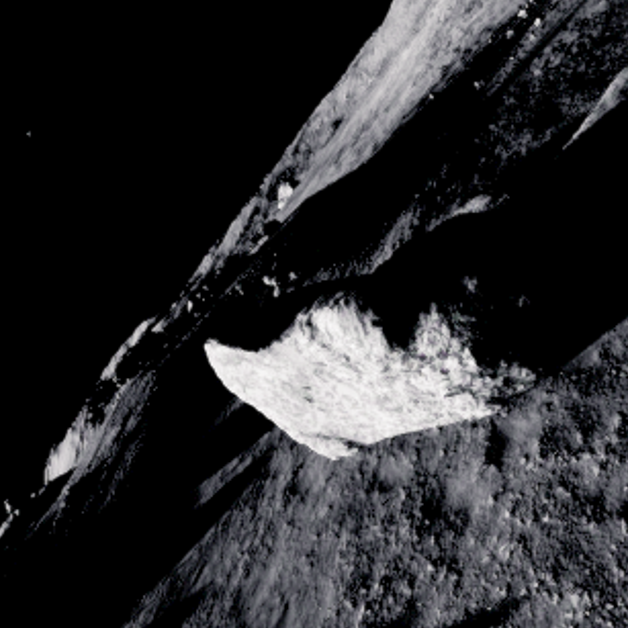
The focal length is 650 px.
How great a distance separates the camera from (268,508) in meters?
11.3

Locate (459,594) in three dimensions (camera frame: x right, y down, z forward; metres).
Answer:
(1.38, 2.70, 5.80)

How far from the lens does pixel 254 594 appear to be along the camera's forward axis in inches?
368

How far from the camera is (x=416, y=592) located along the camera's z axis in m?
6.35

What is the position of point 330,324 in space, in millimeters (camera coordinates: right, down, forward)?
(215, 171, 7686)

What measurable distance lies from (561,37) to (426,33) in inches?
2658

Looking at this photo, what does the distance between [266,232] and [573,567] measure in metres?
29.3

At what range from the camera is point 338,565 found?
8.01m

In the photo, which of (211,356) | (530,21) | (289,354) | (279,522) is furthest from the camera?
(530,21)

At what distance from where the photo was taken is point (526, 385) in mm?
7247

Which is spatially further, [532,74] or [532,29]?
[532,29]

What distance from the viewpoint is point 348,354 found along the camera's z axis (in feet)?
25.6

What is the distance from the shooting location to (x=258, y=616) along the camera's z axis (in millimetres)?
8739

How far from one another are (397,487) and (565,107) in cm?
963

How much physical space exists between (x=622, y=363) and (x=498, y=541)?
2.21 meters

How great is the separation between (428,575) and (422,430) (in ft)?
8.65

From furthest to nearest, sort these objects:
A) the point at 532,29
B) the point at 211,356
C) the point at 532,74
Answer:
the point at 532,29, the point at 532,74, the point at 211,356

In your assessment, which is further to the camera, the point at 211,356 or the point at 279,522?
the point at 279,522

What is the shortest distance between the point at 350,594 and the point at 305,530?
2.21m

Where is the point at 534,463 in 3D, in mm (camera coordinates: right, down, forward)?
(2249, 1520, 6283)

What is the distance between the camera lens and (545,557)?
17.2 feet

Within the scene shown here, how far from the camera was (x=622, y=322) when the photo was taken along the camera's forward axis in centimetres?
678
